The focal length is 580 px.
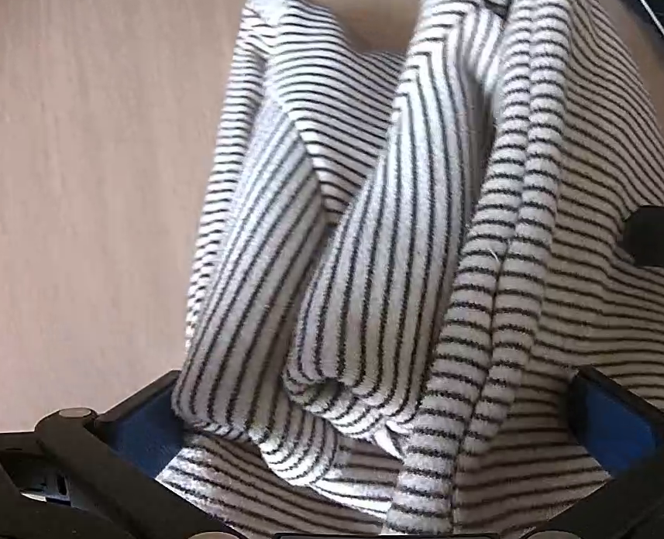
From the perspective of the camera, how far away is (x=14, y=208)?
13.2 cm

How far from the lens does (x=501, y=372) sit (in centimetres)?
10.8

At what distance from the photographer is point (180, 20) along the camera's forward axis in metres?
0.178

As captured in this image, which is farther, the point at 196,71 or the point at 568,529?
the point at 196,71

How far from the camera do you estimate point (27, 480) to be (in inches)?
3.14

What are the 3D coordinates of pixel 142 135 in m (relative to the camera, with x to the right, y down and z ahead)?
(-0.054, -0.037, 0.155)

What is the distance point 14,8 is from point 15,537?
0.159m

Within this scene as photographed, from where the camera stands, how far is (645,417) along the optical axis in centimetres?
9.3

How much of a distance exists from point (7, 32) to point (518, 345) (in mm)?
166

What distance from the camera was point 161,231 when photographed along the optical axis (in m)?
0.147

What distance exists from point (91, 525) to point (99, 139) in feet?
0.368

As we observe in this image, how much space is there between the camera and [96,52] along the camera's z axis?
0.522 feet

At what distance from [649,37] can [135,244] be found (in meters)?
0.396

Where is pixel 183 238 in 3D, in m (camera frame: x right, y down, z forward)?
(-0.039, -0.008, 0.149)

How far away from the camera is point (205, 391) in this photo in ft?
0.389

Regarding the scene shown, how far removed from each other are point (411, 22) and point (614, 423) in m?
0.189

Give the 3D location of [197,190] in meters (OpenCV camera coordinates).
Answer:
(-0.037, -0.021, 0.156)

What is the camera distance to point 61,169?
0.463ft
